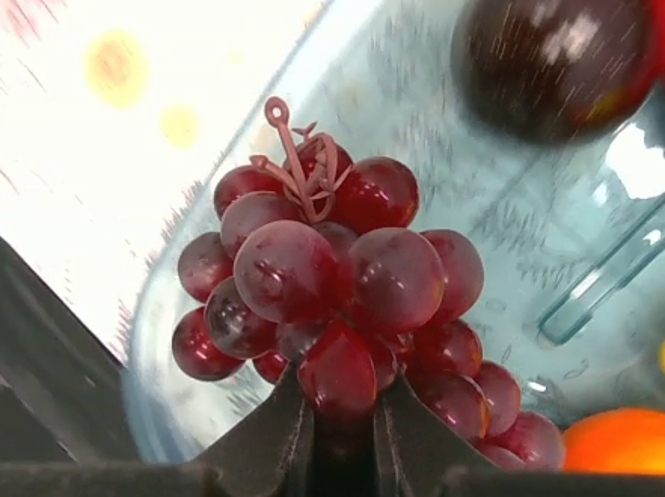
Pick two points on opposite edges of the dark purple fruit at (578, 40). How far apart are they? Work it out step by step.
True size: about 5.7 cm
Edge pixels: (453, 54), (651, 32)
Size in the image = sqrt((651 - 453)^2 + (54 - 32)^2) = 199 px
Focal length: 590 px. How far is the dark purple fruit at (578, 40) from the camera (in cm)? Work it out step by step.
Distance = focal length * true size / size in the image = 590 * 5.7 / 199 = 16.9 cm
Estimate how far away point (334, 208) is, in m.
0.14
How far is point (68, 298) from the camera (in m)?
0.31
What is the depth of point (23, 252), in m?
0.31
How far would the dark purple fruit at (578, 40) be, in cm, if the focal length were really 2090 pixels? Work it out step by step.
Distance = focal length * true size / size in the image = 2090 * 5.7 / 199 = 59.9 cm
